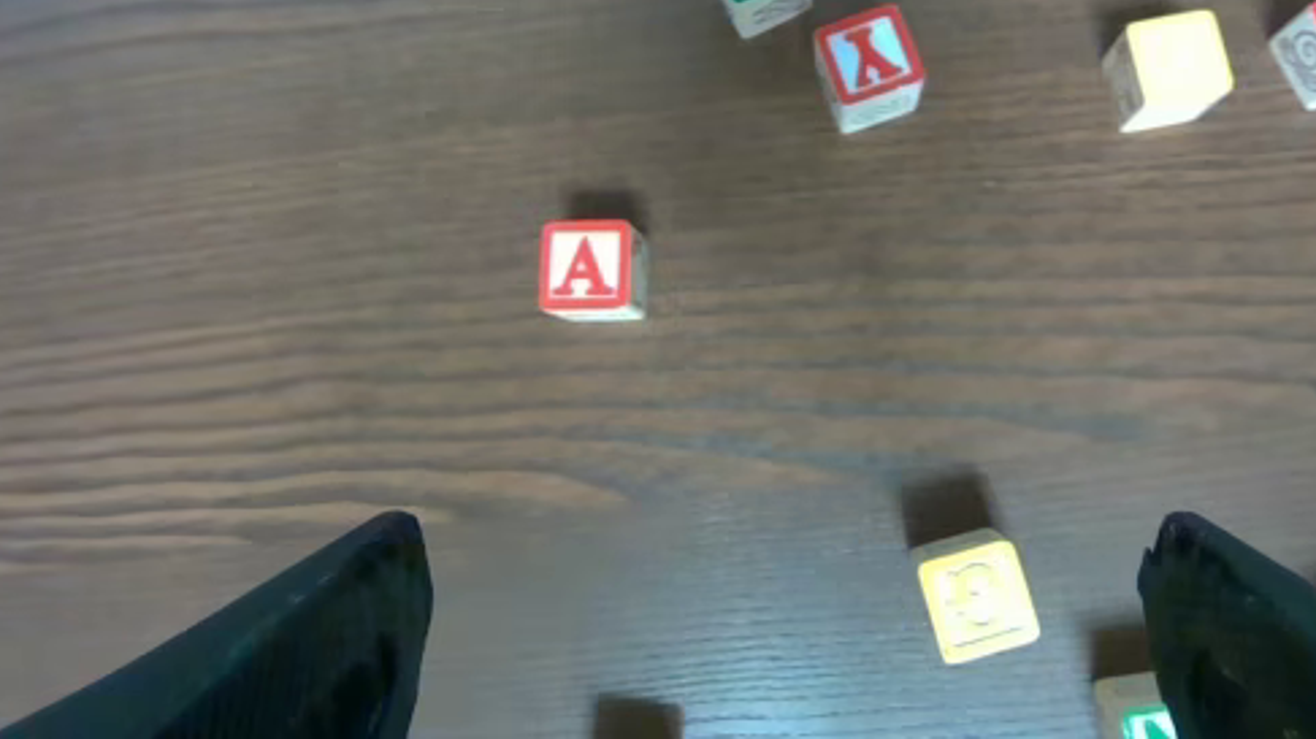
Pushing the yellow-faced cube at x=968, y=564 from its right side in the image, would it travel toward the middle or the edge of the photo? The middle
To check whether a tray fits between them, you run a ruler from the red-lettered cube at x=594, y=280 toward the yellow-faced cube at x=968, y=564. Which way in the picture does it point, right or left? Right
